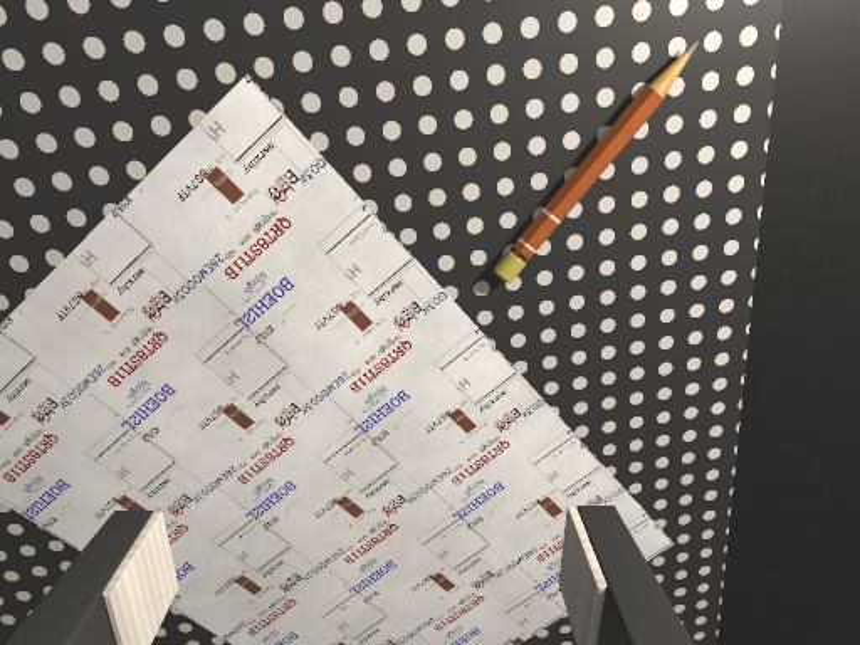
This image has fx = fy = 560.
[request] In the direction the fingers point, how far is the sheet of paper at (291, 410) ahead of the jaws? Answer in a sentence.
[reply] I'd say 124 mm.
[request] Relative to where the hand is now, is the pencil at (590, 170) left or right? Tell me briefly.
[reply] Right, I think.
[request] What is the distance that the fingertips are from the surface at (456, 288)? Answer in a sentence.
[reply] Distance is 131 mm.
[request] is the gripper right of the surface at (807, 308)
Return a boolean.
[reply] False
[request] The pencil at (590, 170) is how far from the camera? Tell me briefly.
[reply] 204 mm, roughly.
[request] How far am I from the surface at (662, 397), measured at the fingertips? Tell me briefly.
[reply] 188 mm, roughly.
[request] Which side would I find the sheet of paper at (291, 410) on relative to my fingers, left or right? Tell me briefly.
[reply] Left for the sheet of paper at (291, 410).
